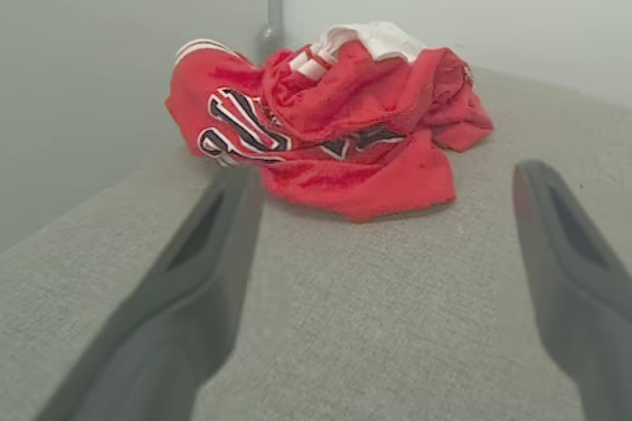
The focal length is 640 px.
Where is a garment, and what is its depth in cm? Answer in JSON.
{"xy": [346, 113], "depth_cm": 35.2}
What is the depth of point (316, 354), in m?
0.264
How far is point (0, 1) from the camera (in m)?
0.578
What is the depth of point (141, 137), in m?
0.766
